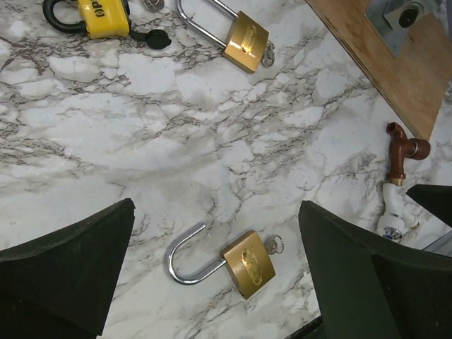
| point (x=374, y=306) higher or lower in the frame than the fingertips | Lower |
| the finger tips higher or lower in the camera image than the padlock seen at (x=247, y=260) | Higher |
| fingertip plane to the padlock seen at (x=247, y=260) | 5cm |
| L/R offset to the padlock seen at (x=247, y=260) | Right: 3cm |
